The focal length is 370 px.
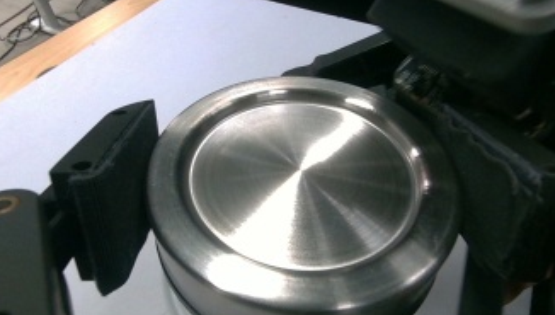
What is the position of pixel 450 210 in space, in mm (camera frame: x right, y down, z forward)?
(38, 12, 81)

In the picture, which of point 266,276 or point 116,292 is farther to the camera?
point 116,292

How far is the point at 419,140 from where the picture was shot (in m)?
0.093

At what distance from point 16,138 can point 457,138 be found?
0.387 metres

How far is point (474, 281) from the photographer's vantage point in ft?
0.298

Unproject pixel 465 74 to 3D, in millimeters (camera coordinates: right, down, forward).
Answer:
(42, -19, 83)

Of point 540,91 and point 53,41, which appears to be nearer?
point 540,91

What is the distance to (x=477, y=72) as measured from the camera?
3.21 inches

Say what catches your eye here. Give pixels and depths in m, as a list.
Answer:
- lid (295, 160): 0.090 m

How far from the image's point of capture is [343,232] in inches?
3.06

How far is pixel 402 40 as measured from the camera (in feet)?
0.301

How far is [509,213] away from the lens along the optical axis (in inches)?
2.98

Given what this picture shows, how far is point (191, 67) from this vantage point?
0.414 metres

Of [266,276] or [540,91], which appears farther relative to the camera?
[540,91]

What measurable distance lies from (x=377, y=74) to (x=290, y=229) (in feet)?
0.283

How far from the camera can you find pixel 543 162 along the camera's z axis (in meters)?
0.073

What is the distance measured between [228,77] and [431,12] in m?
0.329
